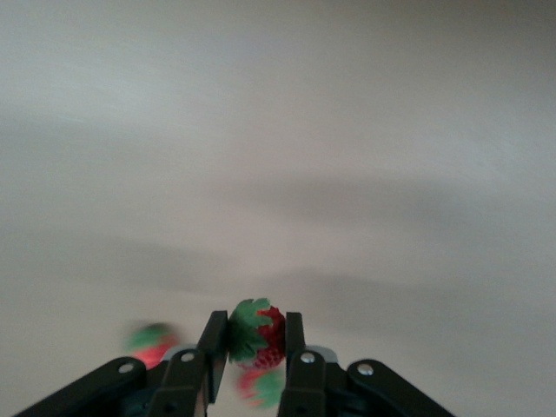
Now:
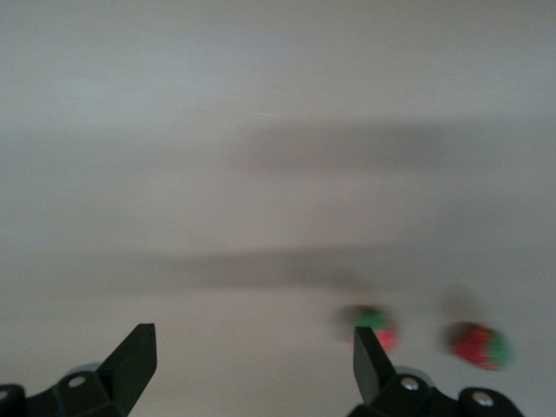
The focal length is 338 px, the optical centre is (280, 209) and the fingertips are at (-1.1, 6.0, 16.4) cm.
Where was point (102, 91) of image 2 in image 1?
out of view
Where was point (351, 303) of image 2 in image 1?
[139, 318]
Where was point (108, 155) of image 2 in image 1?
out of view
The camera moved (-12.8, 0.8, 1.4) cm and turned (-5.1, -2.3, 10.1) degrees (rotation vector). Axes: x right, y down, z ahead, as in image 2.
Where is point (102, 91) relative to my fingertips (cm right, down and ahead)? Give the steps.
In image 1: out of view, so can't triangulate
Estimated depth ~ 21.2 cm
Right of the camera ~ -11.3 cm
Down from the camera ~ -7.5 cm
From the fingertips = (right, down, depth) - fingertips = (-11.3, -7.5, 21.2) - (-1.1, 6.0, 16.4) = (-10.2, -13.5, 4.8) cm
Would the fingertips close on that exact spot? no
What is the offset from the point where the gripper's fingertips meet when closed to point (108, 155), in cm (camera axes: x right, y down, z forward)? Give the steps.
In image 1: out of view, so can't triangulate
Estimated depth ~ 22.4 cm
Right of the camera = (x - centre x) * depth / focal length = (108 - 280) * 22.4 / 338 = -11.4 cm
Down from the camera = (y - centre y) * depth / focal length = (155 - 209) * 22.4 / 338 = -3.6 cm
From the fingertips = (right, down, depth) - fingertips = (-11.4, -3.6, 22.4) - (-1.1, 6.0, 16.4) = (-10.3, -9.6, 6.0) cm
Would the fingertips close on that exact spot? no
